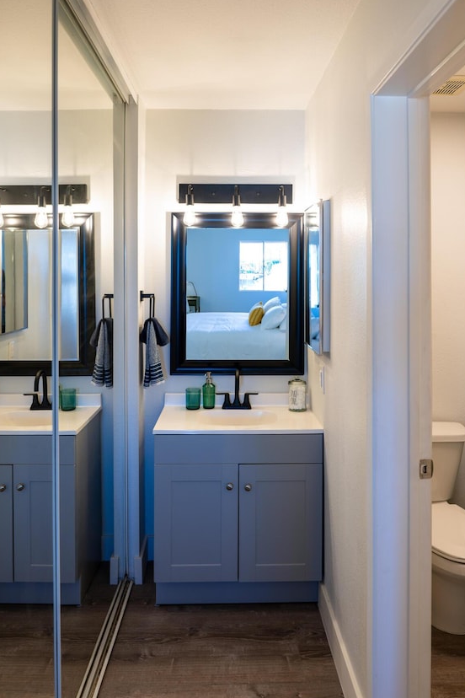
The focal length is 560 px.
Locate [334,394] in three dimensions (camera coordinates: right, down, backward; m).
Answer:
(0.43, 0.20, -2.35)

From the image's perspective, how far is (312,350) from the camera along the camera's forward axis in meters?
2.87

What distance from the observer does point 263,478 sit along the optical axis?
2.59m

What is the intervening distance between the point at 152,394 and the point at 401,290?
1781 mm

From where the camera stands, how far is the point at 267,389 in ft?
10.4

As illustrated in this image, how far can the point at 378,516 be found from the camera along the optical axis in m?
1.69

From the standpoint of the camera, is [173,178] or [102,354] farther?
[173,178]

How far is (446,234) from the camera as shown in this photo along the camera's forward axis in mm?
2868

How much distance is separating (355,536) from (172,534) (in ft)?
3.16

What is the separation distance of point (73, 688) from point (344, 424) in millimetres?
1331

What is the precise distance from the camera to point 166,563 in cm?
258

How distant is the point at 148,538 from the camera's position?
10.2ft

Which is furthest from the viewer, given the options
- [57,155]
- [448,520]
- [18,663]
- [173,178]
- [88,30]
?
[173,178]

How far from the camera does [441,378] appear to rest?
9.47 ft

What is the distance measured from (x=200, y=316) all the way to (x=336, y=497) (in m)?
1.29

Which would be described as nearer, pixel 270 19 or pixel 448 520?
pixel 270 19

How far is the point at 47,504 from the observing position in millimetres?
1593

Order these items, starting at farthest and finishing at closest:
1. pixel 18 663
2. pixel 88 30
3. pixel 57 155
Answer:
pixel 88 30, pixel 57 155, pixel 18 663

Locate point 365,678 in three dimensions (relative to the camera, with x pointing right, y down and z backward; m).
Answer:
(0.43, 1.07, -1.78)

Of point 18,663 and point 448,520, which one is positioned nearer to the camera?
point 18,663

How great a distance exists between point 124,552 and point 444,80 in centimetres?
246

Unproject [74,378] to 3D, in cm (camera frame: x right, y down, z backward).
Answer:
(-52, 10, -183)

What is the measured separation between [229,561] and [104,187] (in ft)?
5.76
